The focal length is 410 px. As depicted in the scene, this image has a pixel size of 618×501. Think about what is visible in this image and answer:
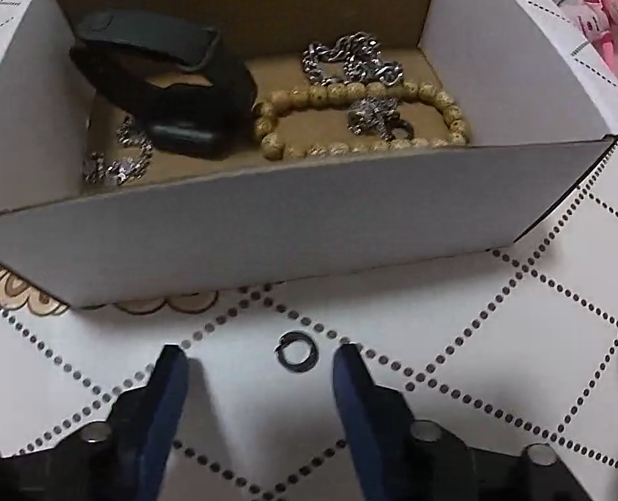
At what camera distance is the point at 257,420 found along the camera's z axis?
0.120 meters

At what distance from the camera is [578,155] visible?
89 millimetres

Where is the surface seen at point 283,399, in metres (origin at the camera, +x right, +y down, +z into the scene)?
(-0.007, 0.047, 0.123)

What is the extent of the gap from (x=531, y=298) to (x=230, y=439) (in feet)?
0.398

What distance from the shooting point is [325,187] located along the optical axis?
0.277 feet

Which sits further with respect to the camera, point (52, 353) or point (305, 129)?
point (305, 129)

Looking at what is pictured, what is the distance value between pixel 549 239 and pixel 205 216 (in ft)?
0.467

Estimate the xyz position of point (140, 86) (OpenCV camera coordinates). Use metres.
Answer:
(-0.064, -0.064, 0.138)

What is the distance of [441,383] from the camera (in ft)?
0.418

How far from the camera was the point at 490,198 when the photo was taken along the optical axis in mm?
103

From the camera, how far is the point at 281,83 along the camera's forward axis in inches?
6.77

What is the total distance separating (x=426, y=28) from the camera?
0.175m

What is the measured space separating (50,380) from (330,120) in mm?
151

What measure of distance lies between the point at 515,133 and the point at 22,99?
6.79 inches

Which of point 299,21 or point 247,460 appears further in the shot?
point 299,21

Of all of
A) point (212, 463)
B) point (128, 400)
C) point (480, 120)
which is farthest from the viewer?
point (480, 120)

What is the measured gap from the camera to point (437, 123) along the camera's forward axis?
0.168 metres

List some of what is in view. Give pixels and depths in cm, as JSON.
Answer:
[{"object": "box", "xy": [255, 223], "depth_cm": 9.4}]
